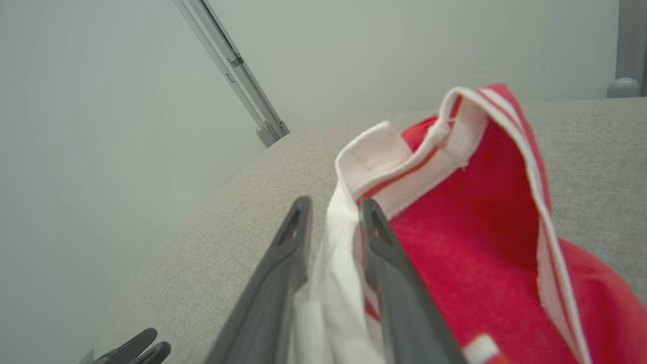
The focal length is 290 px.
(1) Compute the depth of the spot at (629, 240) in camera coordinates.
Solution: 15.9 cm
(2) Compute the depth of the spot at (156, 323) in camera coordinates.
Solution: 32.1 cm
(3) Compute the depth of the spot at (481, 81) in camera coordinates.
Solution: 56.6 cm
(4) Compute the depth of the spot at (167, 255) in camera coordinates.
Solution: 45.4 cm
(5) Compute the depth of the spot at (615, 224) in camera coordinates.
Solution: 17.0 cm
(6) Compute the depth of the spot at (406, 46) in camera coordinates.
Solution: 62.1 cm
